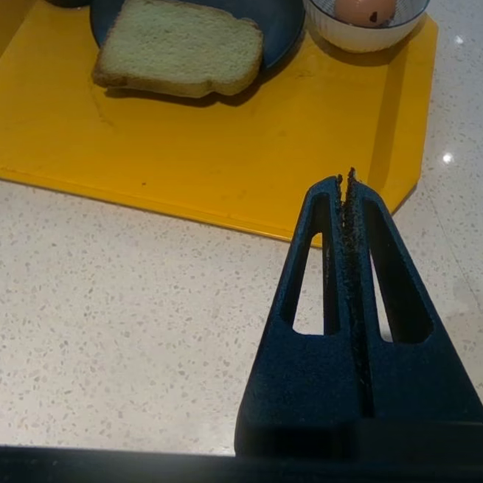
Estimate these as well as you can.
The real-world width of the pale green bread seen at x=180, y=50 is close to 5.4 inches.
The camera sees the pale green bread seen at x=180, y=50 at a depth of 16.0 inches.
